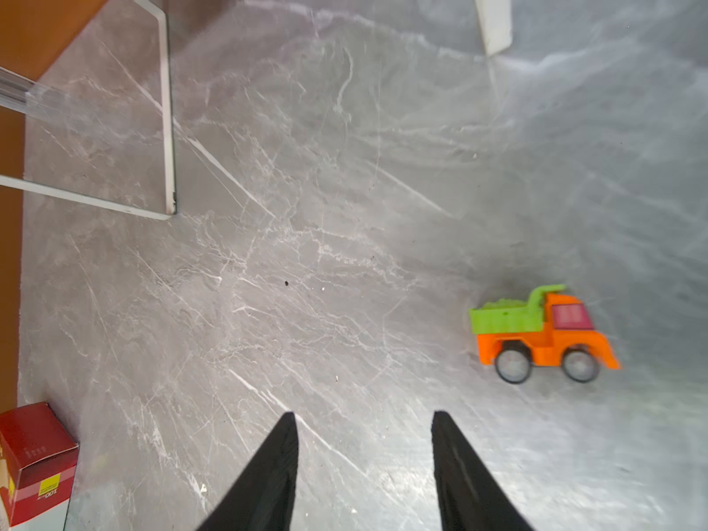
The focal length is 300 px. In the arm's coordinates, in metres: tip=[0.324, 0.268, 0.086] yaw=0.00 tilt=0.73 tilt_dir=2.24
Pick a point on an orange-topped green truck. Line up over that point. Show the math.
Orange-topped green truck: at (541, 332)
Going straight down, the gripper lands at: (428, 367)
Offset right in the picture ≈ 0.053 m
Offset up in the picture ≈ 0.024 m
Picture right, in the arm's axes = (cos(yaw), sin(yaw)) = (cos(0.00), sin(0.00)) = (1.000, 0.000)
Picture up, in the arm's axes = (-sin(yaw), cos(yaw)) = (0.000, 1.000)
Move = offset right × picture right + offset up × picture up = 0.053 × (1.000, 0.000) + 0.024 × (0.000, 1.000) = (0.053, 0.024) m
New position = tip + move = (0.324, 0.268) + (0.053, 0.024) = (0.377, 0.292) m
Distance to move = √(0.053² + 0.024²) = 0.058 m
Already lined up (within 0.02 m)? 0.058 ≥ 0.02, so no
